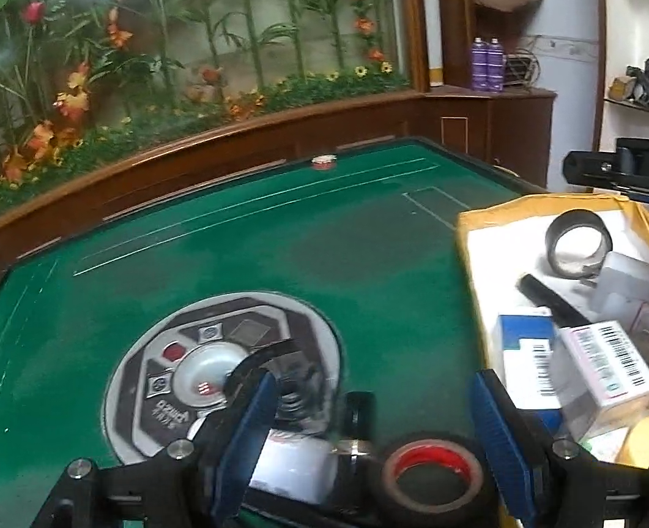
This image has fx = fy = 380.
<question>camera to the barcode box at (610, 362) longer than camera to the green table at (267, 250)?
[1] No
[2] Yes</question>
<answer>1</answer>
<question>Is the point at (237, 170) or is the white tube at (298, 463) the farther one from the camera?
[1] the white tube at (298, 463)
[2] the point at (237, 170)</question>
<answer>2</answer>
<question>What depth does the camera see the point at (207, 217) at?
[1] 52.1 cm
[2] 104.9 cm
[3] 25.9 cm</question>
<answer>1</answer>
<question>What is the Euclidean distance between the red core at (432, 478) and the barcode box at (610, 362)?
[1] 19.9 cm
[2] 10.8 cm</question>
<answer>2</answer>
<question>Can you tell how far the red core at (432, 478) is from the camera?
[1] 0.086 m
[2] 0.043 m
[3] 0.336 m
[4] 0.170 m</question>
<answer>4</answer>
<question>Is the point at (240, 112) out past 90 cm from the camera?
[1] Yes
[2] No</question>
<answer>1</answer>
